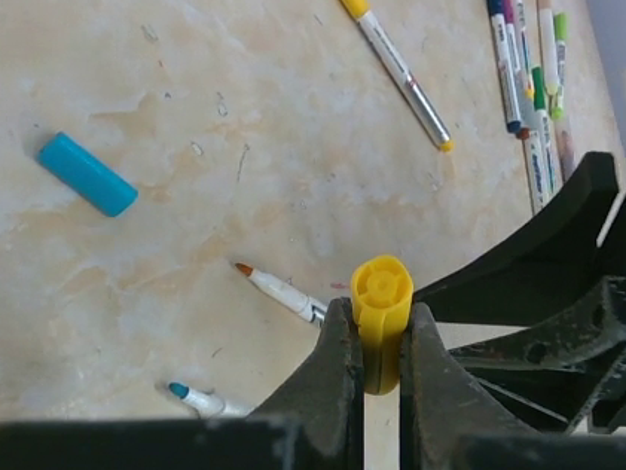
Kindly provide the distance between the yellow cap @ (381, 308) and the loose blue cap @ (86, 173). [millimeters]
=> 125
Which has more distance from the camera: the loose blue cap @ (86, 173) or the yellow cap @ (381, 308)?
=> loose blue cap
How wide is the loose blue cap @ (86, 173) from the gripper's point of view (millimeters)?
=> 13
